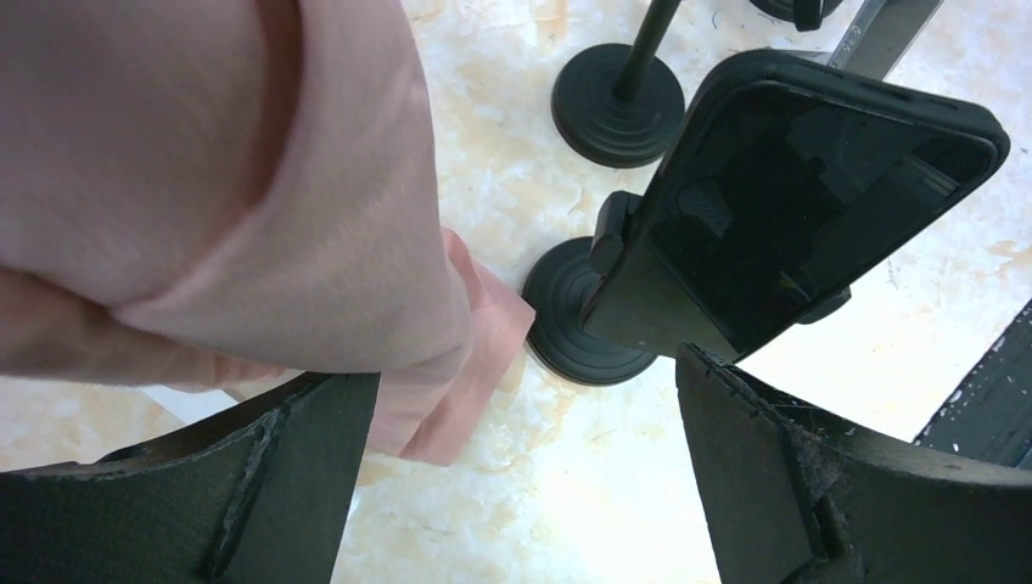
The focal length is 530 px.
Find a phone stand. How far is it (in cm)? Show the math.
Location: (617, 96)
Edge pixels: (554, 89), (678, 81)
Size in pixels = √((678 - 554)² + (89 - 81)²) = 124 px
Real size ≈ 10.6 cm
Distance = focal length × real size / size in pixels = 530 × 10.6 / 124 = 45.3 cm
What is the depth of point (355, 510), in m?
0.347
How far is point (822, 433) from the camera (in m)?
0.085
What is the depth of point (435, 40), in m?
0.446
